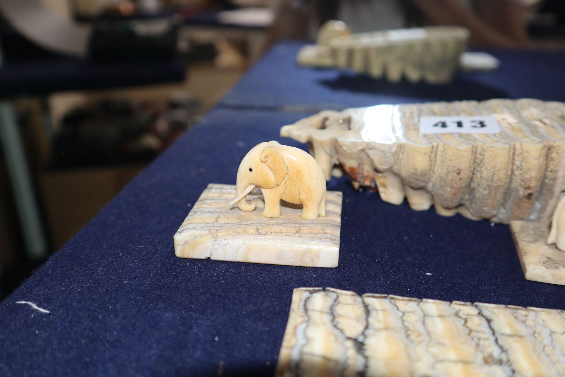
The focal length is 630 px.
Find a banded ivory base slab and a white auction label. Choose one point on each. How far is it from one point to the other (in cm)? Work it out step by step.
Banded ivory base slab: at (259, 232), depth ≈ 34.1 cm
White auction label: at (459, 124), depth ≈ 38.8 cm
Gap across the image ≈ 13.7 cm
Depth gap = 38.8 - 34.1 = 4.7 cm
Distance = √(gap across the image² + depth gap²) = √(13.7² + 4.7²) = 14.5 cm
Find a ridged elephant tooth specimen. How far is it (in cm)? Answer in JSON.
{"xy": [390, 53], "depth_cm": 62.0}
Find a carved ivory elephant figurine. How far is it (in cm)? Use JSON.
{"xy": [282, 180], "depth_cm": 34.7}
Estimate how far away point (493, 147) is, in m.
0.356
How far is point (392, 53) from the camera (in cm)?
62.0
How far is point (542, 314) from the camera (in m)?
0.309
